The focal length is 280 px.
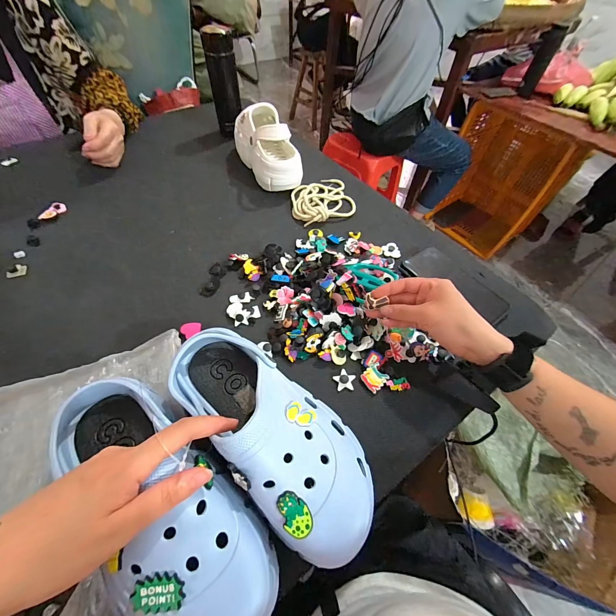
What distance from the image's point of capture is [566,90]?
1.268 m

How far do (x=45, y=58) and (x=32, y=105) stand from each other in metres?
0.114

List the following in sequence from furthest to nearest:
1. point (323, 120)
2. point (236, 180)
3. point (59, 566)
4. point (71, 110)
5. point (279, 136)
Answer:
point (323, 120) > point (71, 110) > point (236, 180) > point (279, 136) > point (59, 566)

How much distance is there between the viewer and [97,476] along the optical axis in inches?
7.05

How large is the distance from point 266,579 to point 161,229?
0.528 metres

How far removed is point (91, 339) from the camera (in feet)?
1.256

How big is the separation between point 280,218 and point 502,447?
722mm

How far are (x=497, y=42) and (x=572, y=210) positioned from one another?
4.780ft

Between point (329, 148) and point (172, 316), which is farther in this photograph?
point (329, 148)

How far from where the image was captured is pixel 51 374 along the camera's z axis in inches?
13.76

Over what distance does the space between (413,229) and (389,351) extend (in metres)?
0.276

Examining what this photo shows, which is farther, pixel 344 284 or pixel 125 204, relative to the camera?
pixel 125 204

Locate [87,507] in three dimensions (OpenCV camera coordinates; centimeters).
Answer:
(-12.9, 11.7, 16.6)

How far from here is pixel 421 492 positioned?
60.8 centimetres

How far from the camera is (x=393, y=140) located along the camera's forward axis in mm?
1197

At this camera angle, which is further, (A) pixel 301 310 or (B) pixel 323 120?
(B) pixel 323 120

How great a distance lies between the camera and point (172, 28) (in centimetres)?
108.6

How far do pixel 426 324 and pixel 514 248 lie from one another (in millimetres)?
2011

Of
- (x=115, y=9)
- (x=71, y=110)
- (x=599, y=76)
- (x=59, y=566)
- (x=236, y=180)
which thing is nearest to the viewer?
(x=59, y=566)

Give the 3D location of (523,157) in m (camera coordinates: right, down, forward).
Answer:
(1.108, -0.775, 1.459)

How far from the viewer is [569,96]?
4.081 feet

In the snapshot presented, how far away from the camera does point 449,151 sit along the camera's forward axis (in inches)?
53.33

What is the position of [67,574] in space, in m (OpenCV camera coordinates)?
(-0.132, 0.147, 0.156)
